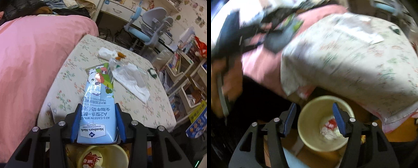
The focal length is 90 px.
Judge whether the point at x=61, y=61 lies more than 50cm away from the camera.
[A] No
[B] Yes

A

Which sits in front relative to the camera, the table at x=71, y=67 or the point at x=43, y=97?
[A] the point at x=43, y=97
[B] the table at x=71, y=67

A

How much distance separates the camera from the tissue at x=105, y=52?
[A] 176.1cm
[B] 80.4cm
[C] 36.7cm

C

